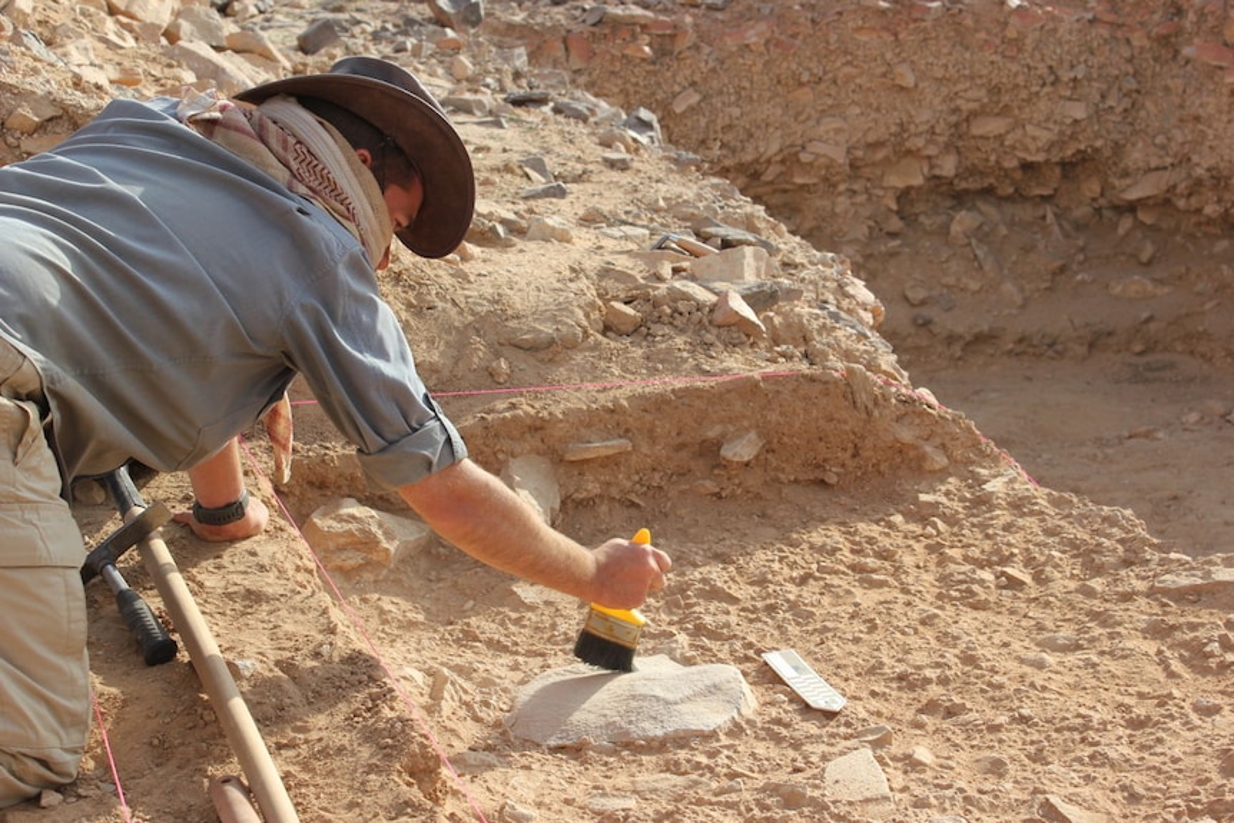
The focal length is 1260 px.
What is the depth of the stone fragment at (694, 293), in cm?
432.0
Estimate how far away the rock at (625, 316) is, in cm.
418.8
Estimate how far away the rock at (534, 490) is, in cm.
376.8
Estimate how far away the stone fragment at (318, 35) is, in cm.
661.7
